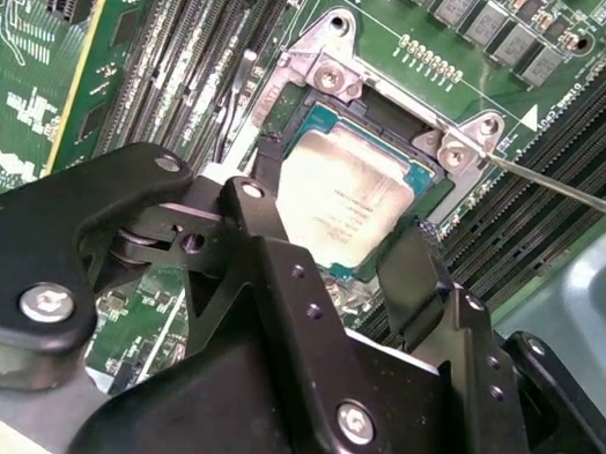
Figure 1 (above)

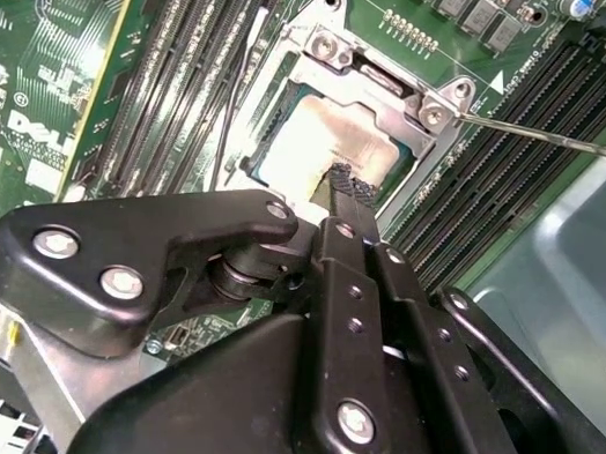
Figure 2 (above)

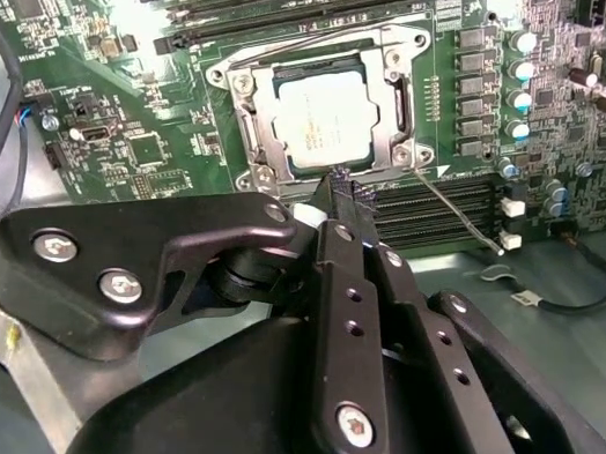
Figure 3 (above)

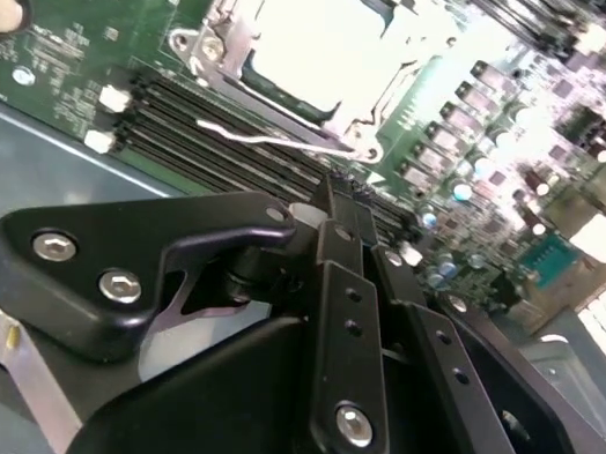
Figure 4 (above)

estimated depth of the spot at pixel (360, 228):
5 in
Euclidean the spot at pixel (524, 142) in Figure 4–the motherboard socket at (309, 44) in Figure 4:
4 in
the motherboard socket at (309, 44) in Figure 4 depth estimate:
7 in
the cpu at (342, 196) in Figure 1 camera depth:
6 in
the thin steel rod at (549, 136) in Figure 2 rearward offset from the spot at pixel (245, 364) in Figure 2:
2 in
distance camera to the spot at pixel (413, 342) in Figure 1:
5 in
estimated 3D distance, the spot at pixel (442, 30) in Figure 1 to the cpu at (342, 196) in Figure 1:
2 in
